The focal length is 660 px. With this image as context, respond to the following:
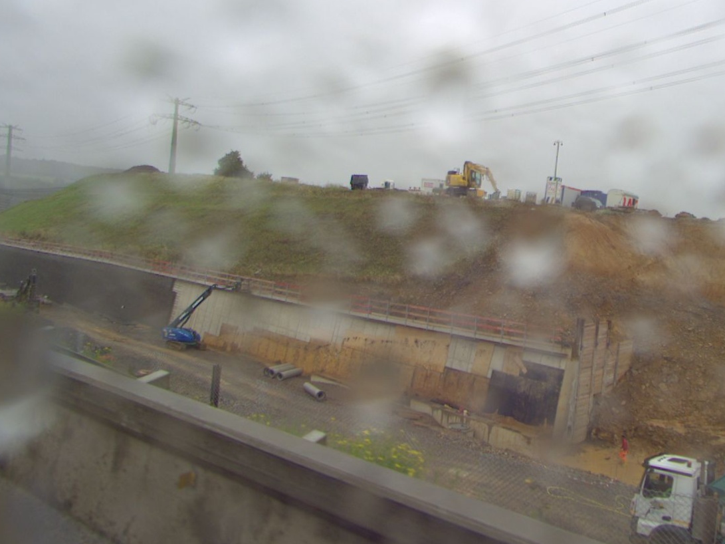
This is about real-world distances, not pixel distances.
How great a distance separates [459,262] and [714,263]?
2162cm

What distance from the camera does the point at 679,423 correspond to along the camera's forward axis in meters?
39.6

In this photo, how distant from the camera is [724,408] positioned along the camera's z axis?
40202 millimetres

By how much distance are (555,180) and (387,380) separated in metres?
28.5

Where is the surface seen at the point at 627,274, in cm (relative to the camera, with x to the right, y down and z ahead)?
(2083, 20, 4924)

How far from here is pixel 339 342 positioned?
2004 inches

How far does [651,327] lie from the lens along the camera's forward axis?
45.8 m

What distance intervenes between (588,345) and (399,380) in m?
13.4

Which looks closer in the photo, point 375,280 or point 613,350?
point 613,350

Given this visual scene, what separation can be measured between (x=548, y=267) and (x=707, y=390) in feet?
45.5

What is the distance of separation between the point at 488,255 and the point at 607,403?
15.7 meters

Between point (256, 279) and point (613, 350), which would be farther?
point (256, 279)

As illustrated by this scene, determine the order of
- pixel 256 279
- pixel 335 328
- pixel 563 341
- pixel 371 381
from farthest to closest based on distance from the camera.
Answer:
1. pixel 256 279
2. pixel 335 328
3. pixel 371 381
4. pixel 563 341

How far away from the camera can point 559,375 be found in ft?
123

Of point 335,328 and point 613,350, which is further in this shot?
point 335,328

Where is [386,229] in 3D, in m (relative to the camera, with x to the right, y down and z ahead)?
(2.45, -3.97, 64.21)

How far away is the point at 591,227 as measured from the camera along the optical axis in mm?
53108

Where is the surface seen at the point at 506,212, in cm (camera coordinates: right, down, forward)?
(1313, -522, 5837)

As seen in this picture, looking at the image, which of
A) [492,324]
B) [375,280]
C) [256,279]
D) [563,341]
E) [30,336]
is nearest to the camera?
[30,336]

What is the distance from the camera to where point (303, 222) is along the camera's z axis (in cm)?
7366

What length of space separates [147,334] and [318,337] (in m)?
22.2

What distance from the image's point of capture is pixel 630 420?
40.1 meters

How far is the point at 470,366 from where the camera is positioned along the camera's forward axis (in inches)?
1655
